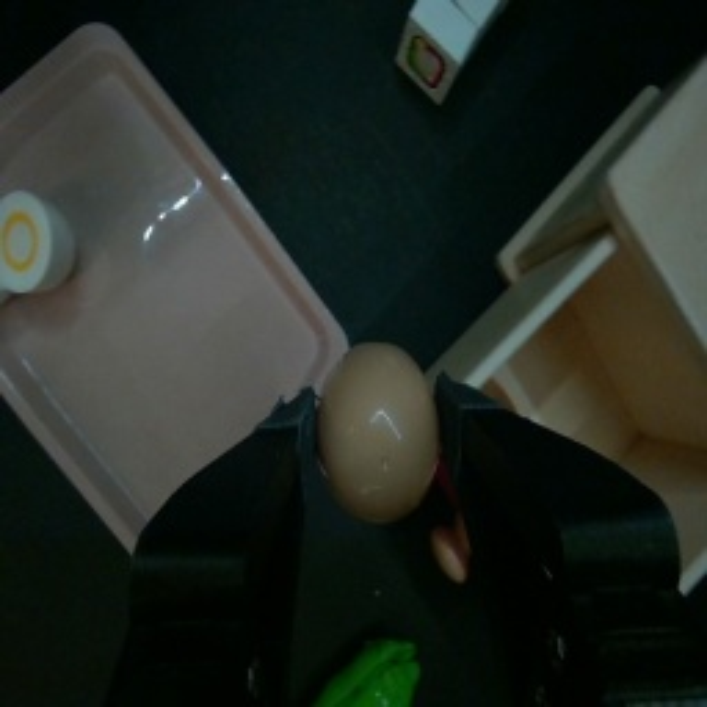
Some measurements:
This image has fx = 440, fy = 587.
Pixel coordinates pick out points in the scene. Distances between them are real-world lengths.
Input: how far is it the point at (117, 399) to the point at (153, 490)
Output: Going straight from the point at (117, 399) to the point at (153, 490) covers 4.4 centimeters.
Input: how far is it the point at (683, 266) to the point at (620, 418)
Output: Going straight from the point at (683, 266) to the point at (620, 418) covers 11.9 centimeters.
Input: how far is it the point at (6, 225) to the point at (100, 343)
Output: Going straight from the point at (6, 225) to the point at (100, 343) covers 6.2 centimeters.
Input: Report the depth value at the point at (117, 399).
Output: The point at (117, 399) lies at roughly 24.7 centimeters from the camera.
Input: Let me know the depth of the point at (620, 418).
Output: The range from the camera to the point at (620, 418) is 27.4 centimeters.
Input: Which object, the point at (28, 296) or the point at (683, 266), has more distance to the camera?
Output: Comparing how far the point at (28, 296) and the point at (683, 266) are from the camera, the farther is the point at (28, 296).
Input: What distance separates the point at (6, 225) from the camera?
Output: Along the camera's viewing axis, the point at (6, 225) is 21.7 centimeters out.
